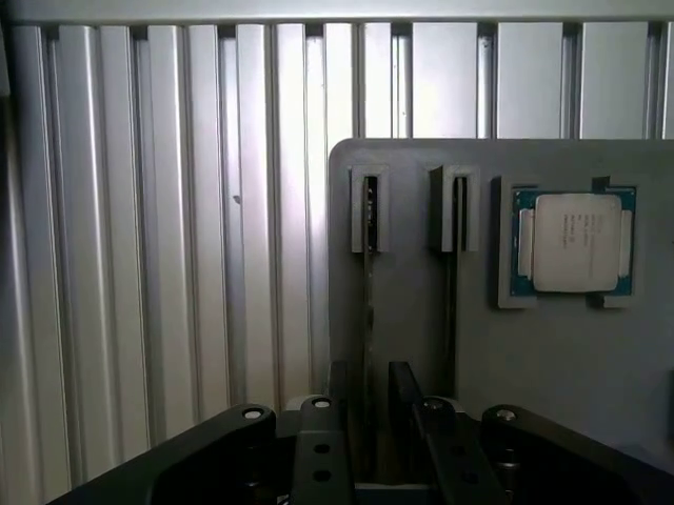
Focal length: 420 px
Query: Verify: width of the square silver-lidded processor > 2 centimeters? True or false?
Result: True
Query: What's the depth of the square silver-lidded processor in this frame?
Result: 17.5 centimeters
